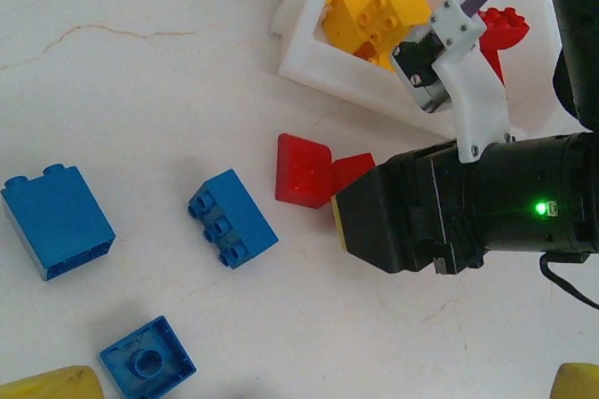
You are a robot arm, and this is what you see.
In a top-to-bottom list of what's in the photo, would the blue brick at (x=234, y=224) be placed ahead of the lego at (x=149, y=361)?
yes

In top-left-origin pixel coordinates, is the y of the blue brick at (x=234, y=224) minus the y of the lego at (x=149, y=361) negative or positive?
negative

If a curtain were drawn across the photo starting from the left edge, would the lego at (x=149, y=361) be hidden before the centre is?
yes

